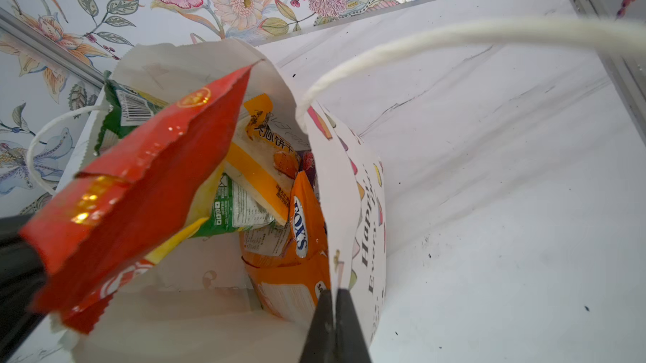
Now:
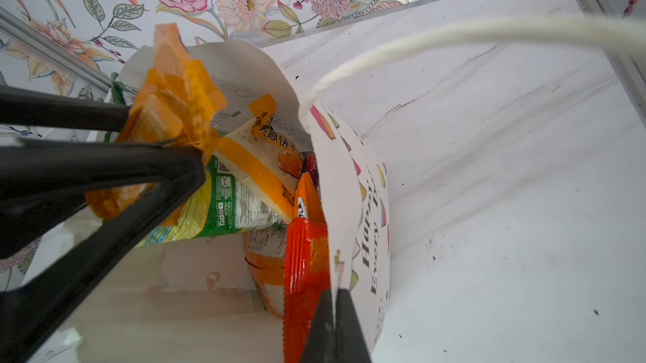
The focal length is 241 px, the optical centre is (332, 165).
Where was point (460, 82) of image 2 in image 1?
[456, 82]
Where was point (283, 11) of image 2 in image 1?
[280, 8]
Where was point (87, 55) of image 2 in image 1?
[80, 51]
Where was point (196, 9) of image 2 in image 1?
[192, 6]
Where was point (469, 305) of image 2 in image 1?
[464, 303]
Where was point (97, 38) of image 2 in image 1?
[90, 34]
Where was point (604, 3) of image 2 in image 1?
[597, 5]
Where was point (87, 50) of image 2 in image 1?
[79, 45]
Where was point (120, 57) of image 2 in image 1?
[114, 53]
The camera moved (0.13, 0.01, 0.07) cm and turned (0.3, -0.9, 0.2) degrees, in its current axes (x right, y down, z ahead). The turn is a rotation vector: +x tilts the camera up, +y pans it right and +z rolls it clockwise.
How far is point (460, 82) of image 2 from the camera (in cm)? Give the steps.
In image 1: (456, 82)
Lens distortion: small
Without the rotation = (456, 82) rotated by (-0.3, 0.9, -0.2) degrees = (460, 82)
Shift in x = 460 − 460 = 0 px, too small to triangulate
Estimated depth ≈ 39.0 cm
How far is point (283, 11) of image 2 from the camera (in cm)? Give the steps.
In image 1: (280, 8)
Lens distortion: small, but non-square pixels can throw off triangulation
Estimated depth ≈ 54.8 cm
